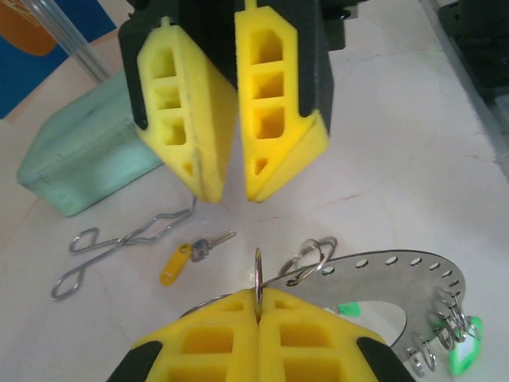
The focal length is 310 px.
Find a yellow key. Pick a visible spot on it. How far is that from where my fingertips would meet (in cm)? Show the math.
Where the fingertips would meet: pixel (260, 307), depth: about 9.4 cm
Yellow key: pixel (173, 267), depth: about 32.7 cm
Forward = object depth - fingertip depth = 32.7 - 9.4 = 23.3 cm
Right of the fingertips: about -8.7 cm
Down from the fingertips: about 4.5 cm
Straight-line distance = sqrt(forward^2 + right^2 + down^2) = sqrt(23.3^2 + (-8.7)^2 + 4.5^2) = 25.3 cm
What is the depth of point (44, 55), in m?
0.707
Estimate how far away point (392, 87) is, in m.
0.366
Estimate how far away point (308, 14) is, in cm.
9.1
